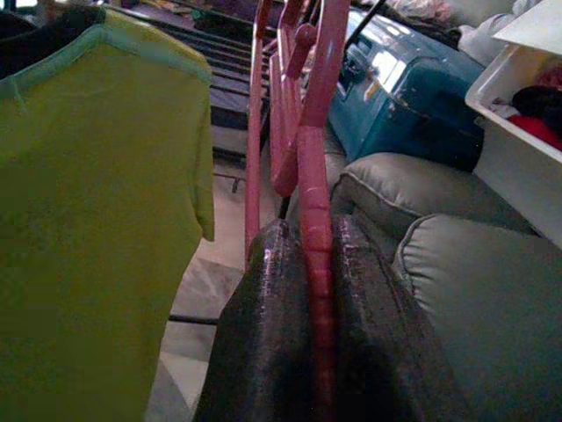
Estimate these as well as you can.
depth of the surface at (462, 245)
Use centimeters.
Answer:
42.1 cm
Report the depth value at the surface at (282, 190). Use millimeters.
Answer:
122 mm
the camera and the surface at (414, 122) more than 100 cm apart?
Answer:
nope
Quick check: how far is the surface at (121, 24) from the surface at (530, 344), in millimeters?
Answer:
464 mm
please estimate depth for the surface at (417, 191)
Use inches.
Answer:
20.4 in
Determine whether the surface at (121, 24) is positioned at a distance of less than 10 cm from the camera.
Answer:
nope
